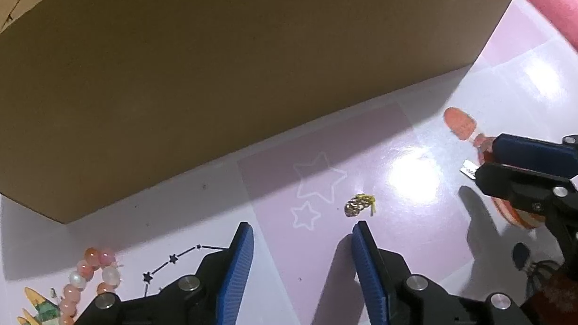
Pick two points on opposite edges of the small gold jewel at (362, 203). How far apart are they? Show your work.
True span ≈ 1.5 cm
Edges: (344, 206), (375, 202)
Apparent span = √((375 − 344)² + (206 − 202)²) = 31 px
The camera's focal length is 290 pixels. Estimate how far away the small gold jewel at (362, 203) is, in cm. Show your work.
Depth = focal length × true span ÷ apparent span = 290 × 1.5 ÷ 31 = 14.0 cm
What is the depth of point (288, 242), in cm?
12.6
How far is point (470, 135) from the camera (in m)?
0.152
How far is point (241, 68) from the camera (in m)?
0.095
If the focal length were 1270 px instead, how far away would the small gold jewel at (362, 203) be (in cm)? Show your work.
Depth = focal length × true span ÷ apparent span = 1270 × 1.5 ÷ 31 = 61.5 cm
